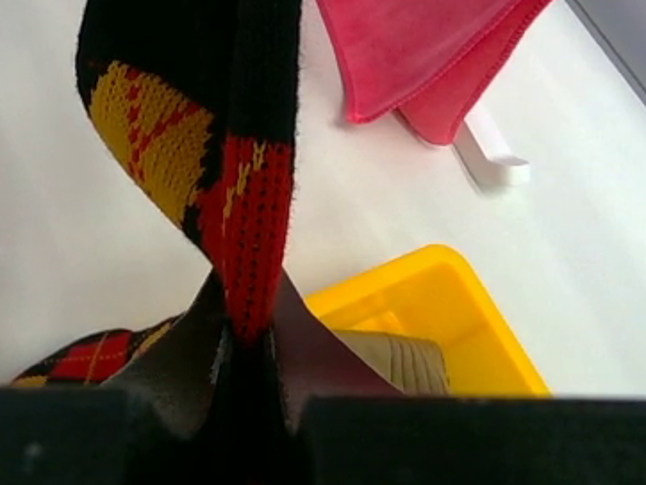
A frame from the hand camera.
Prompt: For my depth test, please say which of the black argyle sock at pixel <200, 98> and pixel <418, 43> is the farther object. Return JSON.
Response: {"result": "pixel <418, 43>"}

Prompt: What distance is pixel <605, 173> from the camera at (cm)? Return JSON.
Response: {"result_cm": 58.8}

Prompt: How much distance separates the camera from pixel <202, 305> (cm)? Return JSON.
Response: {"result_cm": 11.4}

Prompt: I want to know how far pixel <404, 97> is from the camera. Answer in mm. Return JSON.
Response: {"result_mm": 458}

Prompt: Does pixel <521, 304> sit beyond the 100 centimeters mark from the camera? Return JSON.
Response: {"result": false}

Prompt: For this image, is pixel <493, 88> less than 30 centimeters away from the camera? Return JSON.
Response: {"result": false}

